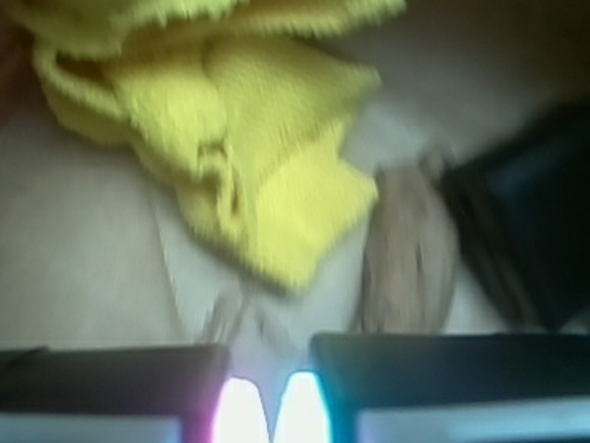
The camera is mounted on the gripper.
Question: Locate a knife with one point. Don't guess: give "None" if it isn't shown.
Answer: None

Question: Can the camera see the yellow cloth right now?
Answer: yes

